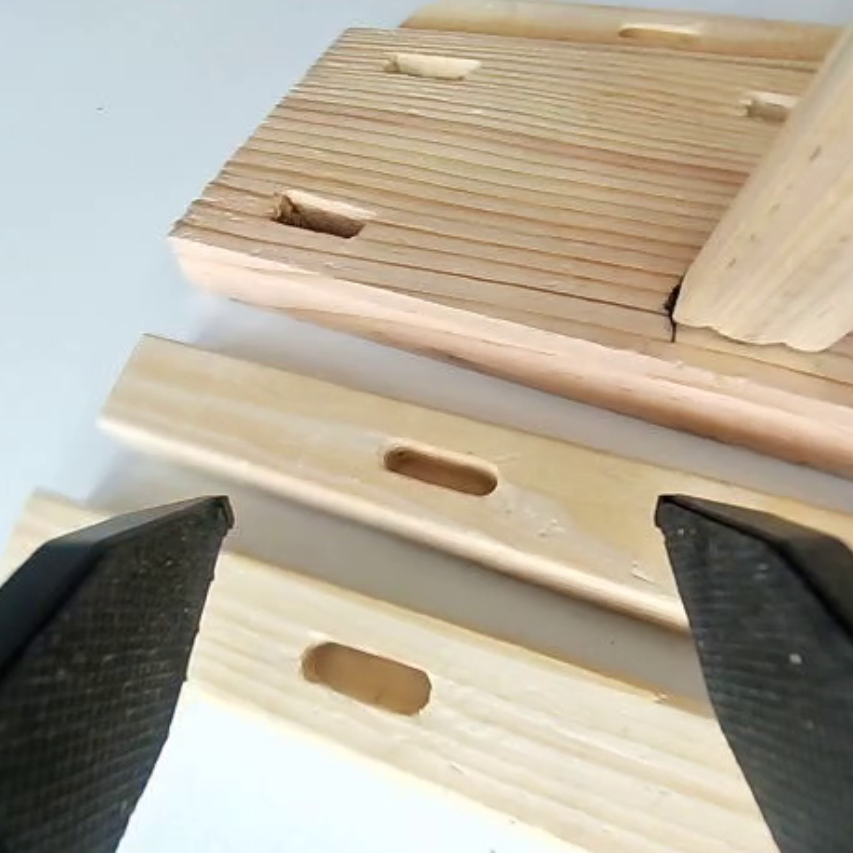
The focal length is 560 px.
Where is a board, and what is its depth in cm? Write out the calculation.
Position in the image: (539, 509)
Endpoints: (479, 561), (512, 431)
Size in the image = sqrt((512 - 479)^2 + (561 - 431)^2) = 134 px
Physical size: about 3.4 cm
Distance = focal length * physical size / size in the image = 560 * 3.4 / 134 = 14.2 cm
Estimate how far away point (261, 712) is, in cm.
12.3
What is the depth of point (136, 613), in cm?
7.1
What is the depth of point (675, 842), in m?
0.106
